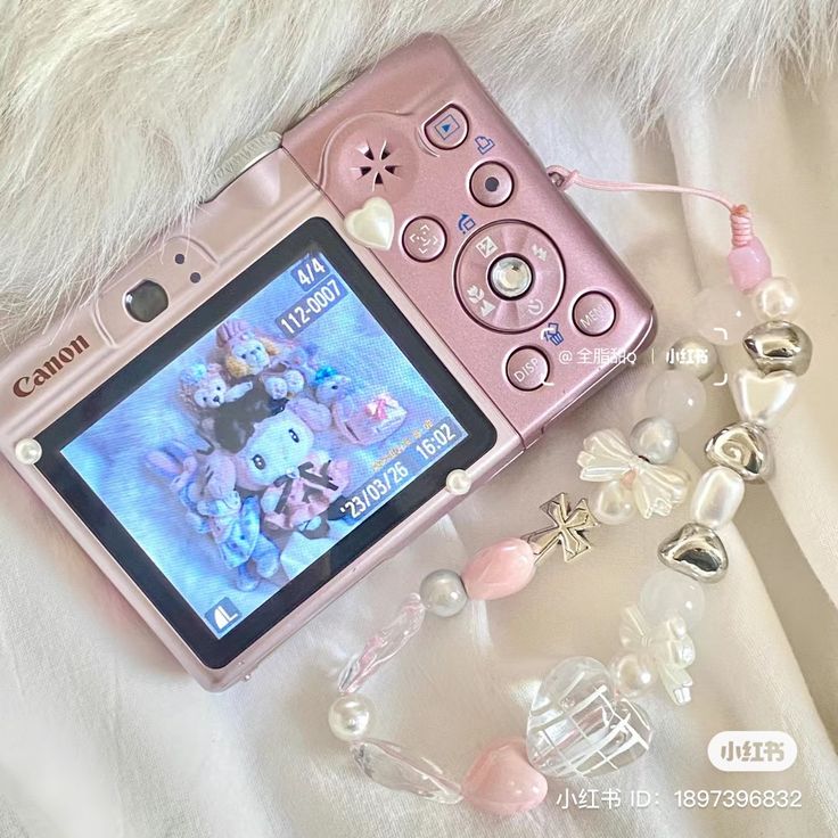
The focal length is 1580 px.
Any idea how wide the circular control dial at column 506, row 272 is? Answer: around 17mm
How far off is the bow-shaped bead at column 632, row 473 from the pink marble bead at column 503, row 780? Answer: around 52mm
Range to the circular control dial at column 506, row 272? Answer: around 245mm
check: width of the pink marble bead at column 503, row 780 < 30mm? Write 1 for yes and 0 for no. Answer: 1
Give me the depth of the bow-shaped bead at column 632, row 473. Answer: around 248mm
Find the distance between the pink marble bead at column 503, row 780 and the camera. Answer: around 242mm
